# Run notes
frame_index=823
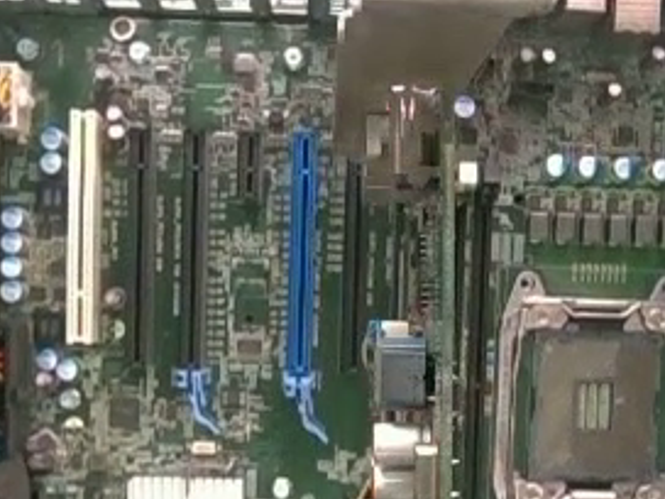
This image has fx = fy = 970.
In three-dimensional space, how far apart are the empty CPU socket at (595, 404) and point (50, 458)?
21.2 cm
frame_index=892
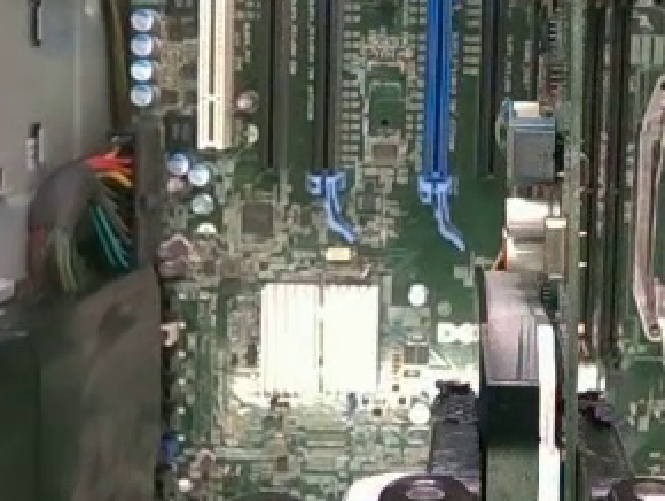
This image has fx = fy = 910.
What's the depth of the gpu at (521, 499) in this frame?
13.0 cm
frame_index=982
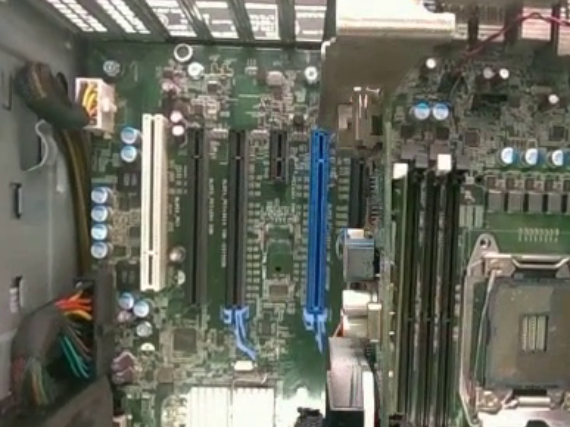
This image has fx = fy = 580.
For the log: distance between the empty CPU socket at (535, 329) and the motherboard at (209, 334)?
17.1 cm
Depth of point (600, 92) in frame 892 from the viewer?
32.7 cm
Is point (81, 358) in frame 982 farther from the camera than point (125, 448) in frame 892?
nope
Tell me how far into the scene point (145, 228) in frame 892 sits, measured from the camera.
33.8 cm
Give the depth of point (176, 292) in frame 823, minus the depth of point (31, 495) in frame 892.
11.6 cm
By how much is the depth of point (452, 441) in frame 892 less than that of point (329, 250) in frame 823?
23.8 cm
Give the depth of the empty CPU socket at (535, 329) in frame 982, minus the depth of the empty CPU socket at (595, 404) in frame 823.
-7.8 cm
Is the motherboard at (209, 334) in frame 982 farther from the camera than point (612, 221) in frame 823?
nope
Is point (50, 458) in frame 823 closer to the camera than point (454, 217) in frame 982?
nope
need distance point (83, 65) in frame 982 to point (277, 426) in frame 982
20.8 cm
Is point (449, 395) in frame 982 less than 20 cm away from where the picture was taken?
nope
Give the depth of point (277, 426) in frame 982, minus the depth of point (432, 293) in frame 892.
-5.2 cm
